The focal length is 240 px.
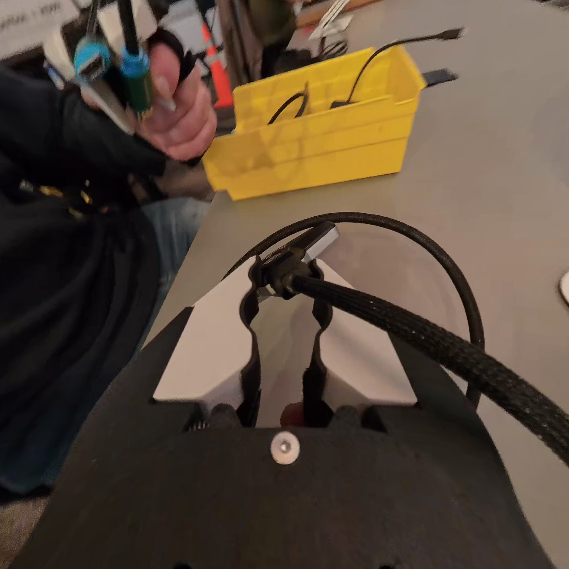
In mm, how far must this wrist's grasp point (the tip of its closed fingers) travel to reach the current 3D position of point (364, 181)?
274

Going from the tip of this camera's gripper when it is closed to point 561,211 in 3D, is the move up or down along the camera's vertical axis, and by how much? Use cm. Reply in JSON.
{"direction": "up", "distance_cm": 6.0}

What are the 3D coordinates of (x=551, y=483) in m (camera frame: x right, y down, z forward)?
(0.159, 0.118, 0.142)

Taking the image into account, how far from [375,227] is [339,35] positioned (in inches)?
46.53

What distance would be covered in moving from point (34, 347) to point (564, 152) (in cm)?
65.6

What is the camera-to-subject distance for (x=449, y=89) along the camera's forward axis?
0.46 meters

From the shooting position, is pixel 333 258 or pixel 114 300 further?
pixel 114 300

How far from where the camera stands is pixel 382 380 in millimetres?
68

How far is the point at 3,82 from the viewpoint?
0.986 feet

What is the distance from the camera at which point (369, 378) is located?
6.8cm

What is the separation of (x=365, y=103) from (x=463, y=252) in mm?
198

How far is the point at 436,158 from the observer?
348 millimetres

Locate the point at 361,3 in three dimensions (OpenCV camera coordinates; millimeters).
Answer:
(390, -1415, 1200)

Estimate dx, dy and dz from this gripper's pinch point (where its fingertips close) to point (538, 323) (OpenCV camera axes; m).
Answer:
(0.204, 0.046, 0.040)

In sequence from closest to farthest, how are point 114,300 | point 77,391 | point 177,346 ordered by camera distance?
1. point 177,346
2. point 77,391
3. point 114,300

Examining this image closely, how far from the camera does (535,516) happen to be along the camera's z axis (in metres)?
0.14

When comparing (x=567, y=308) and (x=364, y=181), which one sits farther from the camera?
(x=364, y=181)

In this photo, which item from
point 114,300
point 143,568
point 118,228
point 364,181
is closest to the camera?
point 143,568

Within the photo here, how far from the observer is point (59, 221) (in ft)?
1.02

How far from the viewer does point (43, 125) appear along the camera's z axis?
33.0cm

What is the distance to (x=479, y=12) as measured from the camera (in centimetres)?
69.8

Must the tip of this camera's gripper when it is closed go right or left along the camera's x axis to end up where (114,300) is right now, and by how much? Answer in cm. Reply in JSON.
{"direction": "left", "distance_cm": 23.2}

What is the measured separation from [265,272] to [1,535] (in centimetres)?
148.6

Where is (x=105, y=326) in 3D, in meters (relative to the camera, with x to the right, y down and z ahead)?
(-0.232, 0.054, 0.309)

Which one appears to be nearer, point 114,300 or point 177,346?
point 177,346

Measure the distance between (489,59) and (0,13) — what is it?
39.22 inches

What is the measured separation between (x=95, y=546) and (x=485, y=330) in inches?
10.04
